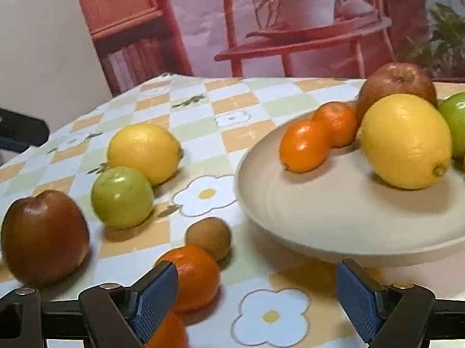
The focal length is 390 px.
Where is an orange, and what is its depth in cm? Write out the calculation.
Position in the image: (337, 115)
Edges: (326, 103), (353, 141)
Span in the image = sqrt((353 - 326)^2 + (141 - 103)^2) = 47 px
Real span: about 3.6 cm
Depth = focal length * real span / span in the image = 390 * 3.6 / 47 = 29.9 cm
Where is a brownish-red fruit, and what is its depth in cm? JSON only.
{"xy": [44, 238], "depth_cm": 21.6}
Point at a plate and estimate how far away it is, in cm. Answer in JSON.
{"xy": [334, 212], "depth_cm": 23.6}
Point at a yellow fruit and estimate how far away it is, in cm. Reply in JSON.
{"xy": [407, 141], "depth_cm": 20.6}
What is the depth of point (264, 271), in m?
0.212
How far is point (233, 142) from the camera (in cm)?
36.8
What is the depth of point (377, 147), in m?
0.220
